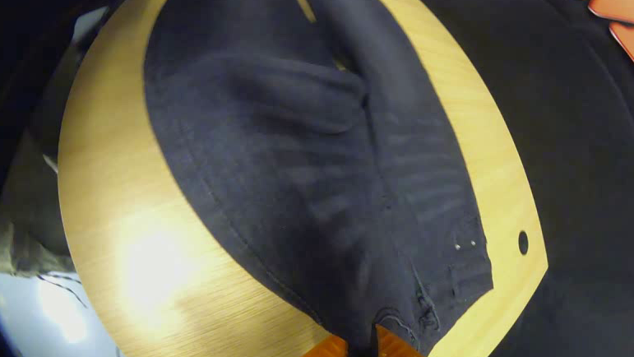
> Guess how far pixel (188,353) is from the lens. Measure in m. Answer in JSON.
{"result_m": 0.136}
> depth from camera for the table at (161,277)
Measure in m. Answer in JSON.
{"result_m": 0.153}
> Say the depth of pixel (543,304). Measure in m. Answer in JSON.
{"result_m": 0.382}
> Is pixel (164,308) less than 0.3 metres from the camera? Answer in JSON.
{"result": true}
